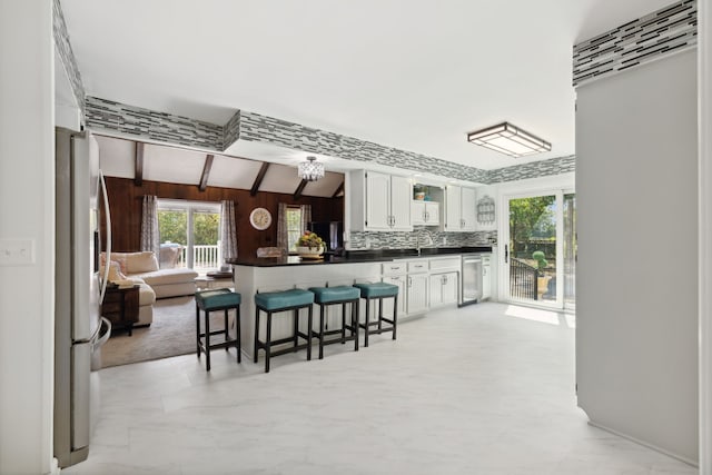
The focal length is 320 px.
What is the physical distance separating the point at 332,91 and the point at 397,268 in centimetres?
241

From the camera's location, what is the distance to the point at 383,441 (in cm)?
185

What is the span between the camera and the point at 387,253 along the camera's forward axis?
520 centimetres

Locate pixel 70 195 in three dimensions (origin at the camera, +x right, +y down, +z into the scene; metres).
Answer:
(-1.46, -0.22, 1.66)

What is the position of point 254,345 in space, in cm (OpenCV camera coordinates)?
(-96, 101, 305)

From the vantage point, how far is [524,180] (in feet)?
18.1

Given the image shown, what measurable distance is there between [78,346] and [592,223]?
3.00m

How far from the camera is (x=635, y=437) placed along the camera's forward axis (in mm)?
1851

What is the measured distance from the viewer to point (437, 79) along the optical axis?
102 inches

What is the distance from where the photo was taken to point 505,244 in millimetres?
5867

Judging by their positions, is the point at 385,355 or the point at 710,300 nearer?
the point at 710,300

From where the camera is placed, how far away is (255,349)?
302cm

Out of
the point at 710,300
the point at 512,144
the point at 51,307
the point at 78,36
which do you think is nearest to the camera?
the point at 710,300

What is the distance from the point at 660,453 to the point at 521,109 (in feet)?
9.16

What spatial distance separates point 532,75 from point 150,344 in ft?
14.6

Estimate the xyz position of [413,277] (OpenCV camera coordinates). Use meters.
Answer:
(0.81, 0.57, 4.59)

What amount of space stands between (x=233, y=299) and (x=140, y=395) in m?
0.98

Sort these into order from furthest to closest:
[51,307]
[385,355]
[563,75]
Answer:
1. [385,355]
2. [563,75]
3. [51,307]

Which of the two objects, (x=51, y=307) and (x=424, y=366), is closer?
(x=51, y=307)

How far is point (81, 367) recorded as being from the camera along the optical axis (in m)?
1.71

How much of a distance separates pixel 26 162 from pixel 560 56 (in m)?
3.16

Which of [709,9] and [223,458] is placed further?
[223,458]

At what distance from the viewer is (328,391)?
8.12ft
